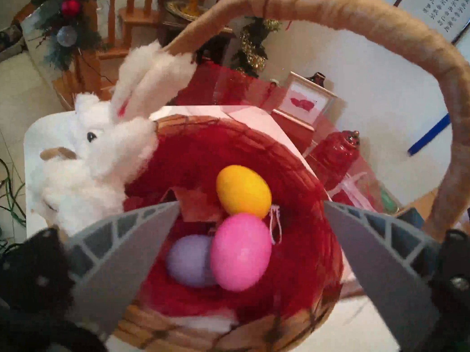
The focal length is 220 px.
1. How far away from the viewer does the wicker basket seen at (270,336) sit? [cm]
12.9
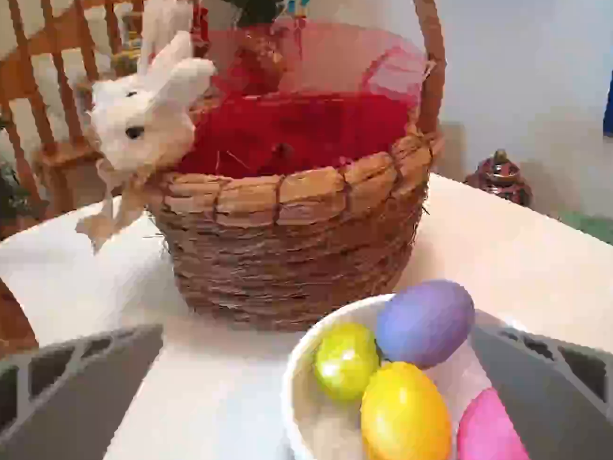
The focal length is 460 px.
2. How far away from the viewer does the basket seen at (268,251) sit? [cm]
27.8
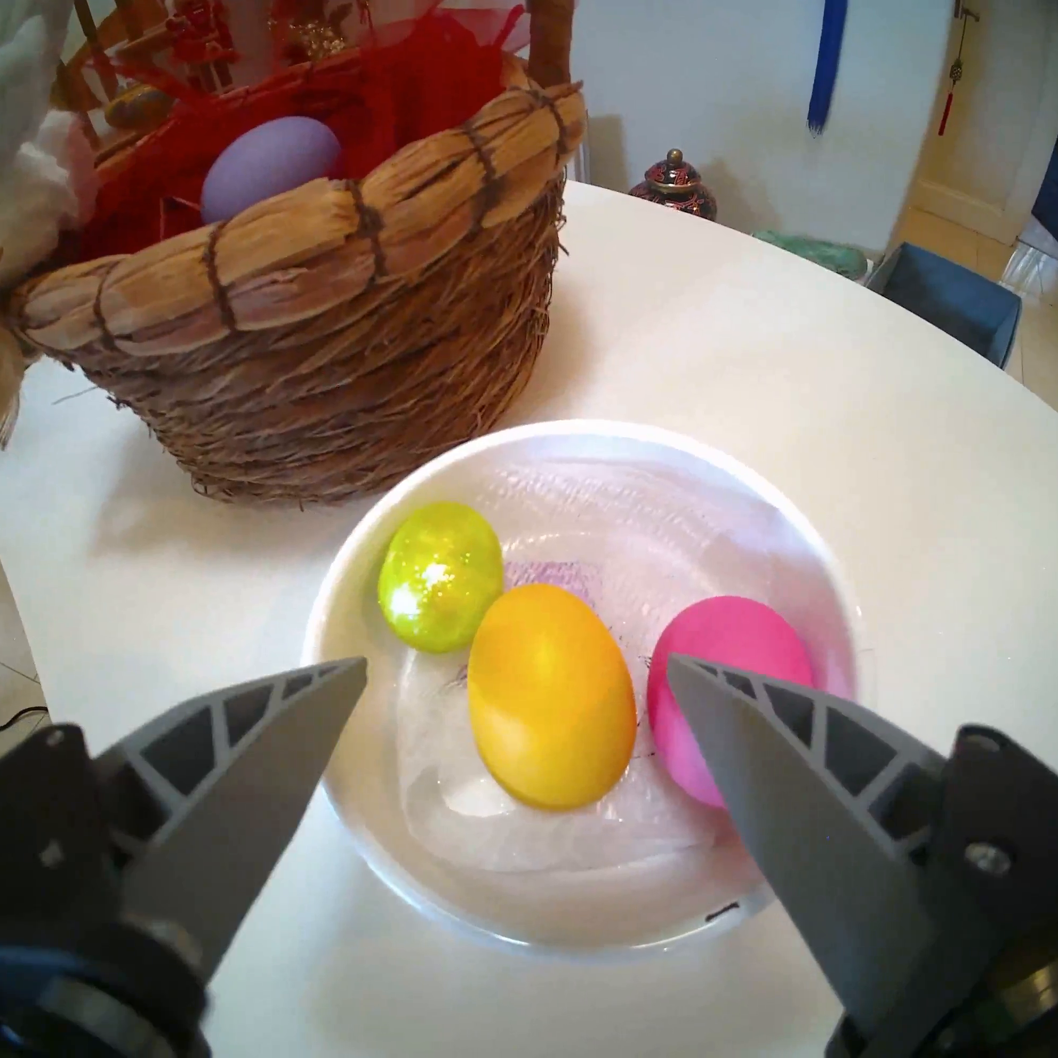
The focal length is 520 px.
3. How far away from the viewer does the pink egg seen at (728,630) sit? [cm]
12.3
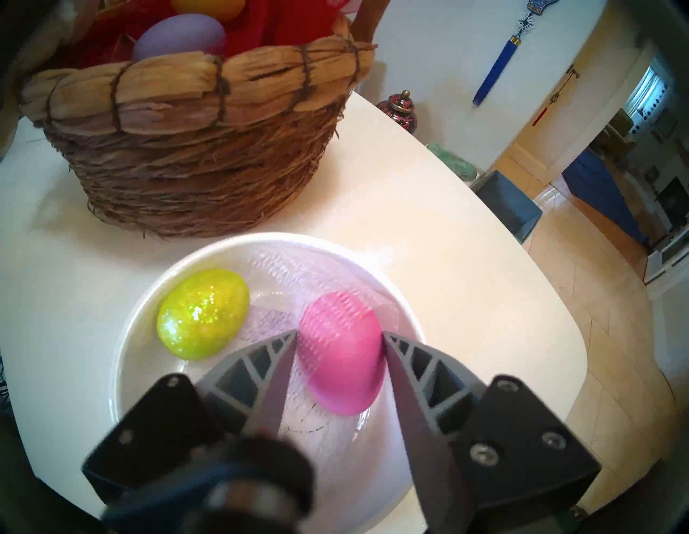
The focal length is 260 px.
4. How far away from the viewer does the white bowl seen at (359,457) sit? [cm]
12.2
